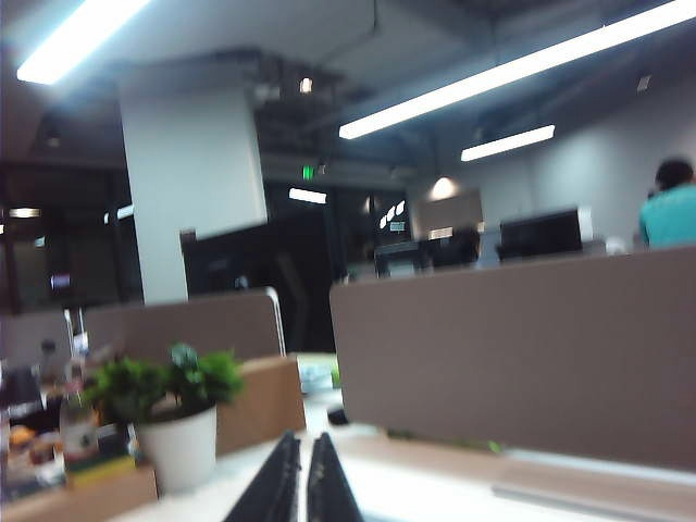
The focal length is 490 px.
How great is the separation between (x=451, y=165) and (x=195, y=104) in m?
3.96

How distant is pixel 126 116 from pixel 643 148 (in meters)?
4.98

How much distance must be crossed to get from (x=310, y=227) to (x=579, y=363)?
831 millimetres

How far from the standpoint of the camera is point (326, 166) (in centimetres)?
646.3

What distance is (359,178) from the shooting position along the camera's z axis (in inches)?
262.74

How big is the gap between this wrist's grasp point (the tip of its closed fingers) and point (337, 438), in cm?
108.7

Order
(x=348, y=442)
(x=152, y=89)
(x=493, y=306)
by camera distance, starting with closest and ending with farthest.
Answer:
(x=493, y=306), (x=348, y=442), (x=152, y=89)

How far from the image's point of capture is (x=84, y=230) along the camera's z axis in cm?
531.7

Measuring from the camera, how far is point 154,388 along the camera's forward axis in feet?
3.21

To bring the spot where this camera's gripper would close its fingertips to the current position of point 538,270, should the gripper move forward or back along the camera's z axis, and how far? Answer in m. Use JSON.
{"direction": "forward", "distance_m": 0.713}

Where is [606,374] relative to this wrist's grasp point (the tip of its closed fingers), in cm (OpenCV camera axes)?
(39.6, 14.0, 66.8)

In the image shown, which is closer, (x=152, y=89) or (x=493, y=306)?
(x=493, y=306)

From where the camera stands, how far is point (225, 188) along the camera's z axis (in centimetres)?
376.8

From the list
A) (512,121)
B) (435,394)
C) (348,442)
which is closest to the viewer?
(435,394)

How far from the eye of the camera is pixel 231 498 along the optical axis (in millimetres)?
893

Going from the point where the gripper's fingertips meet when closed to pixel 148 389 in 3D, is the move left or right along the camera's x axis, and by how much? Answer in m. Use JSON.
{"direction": "left", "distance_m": 0.395}

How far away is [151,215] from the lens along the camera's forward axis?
3674 millimetres

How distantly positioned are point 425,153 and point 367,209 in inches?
47.85

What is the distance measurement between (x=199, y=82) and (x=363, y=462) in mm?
3518

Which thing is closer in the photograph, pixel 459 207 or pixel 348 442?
pixel 348 442

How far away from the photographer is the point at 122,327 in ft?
5.78

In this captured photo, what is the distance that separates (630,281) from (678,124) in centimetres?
534.1

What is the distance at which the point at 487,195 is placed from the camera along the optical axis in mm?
6471

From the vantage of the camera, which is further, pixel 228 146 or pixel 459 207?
pixel 459 207

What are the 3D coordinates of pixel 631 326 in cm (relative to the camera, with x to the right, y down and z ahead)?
(40.7, 9.9, 73.1)

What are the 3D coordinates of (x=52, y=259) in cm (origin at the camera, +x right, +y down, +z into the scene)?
(-309.8, -0.1, 510.9)

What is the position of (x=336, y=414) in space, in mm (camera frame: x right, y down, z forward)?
(-43, 381, 1215)
